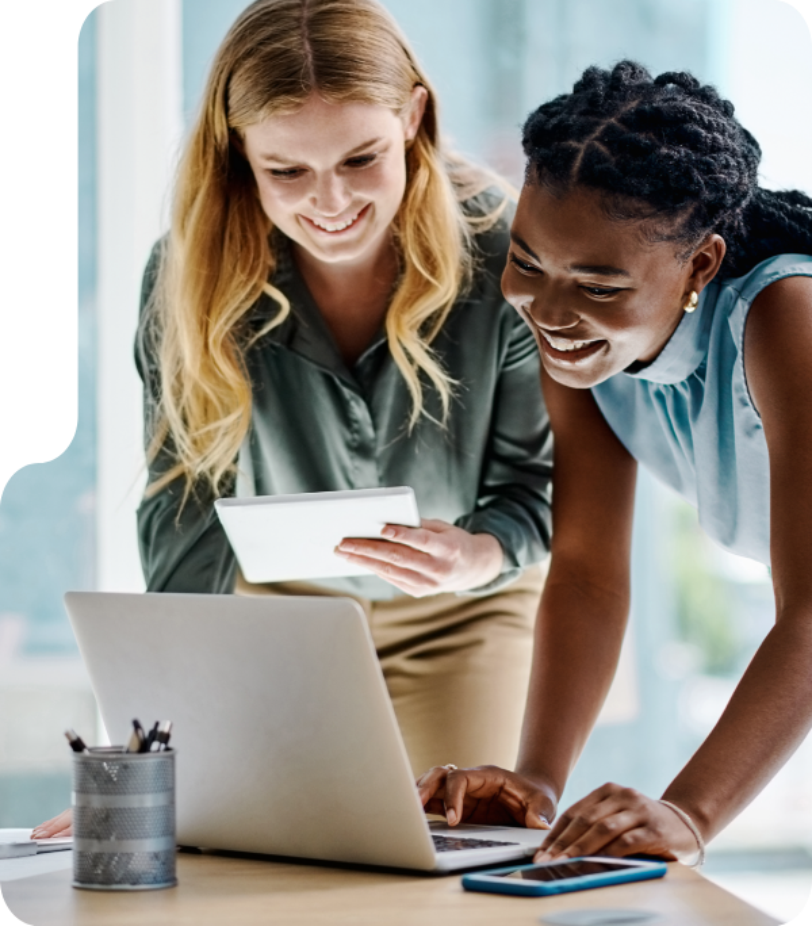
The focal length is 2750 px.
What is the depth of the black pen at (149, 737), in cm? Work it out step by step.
Edges: (157, 721), (143, 753)
Real size across the view ≈ 2.6 cm
Apparent size = √((157 - 143)² + (753 - 721)²) = 35 px
Distance = focal length · real size / apparent size = 2750 · 2.6 / 35 = 204.3 cm
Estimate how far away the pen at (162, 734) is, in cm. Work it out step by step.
Edges: (162, 720), (159, 751)
Real size across the view ≈ 2.3 cm
Apparent size = √((162 - 159)² + (751 - 720)²) = 31 px
Distance = focal length · real size / apparent size = 2750 · 2.3 / 31 = 204.0 cm
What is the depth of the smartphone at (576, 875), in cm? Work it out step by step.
Edges: (466, 890), (664, 862)
Real size across the view ≈ 14.4 cm
Apparent size = √((664 - 466)² + (890 - 862)²) = 200 px
Distance = focal length · real size / apparent size = 2750 · 14.4 / 200 = 198.0 cm
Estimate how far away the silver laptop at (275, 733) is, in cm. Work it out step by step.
Edges: (65, 598), (542, 841)
Real size across the view ≈ 40.1 cm
Apparent size = √((542 - 65)² + (841 - 598)²) = 535 px
Distance = focal length · real size / apparent size = 2750 · 40.1 / 535 = 206.1 cm
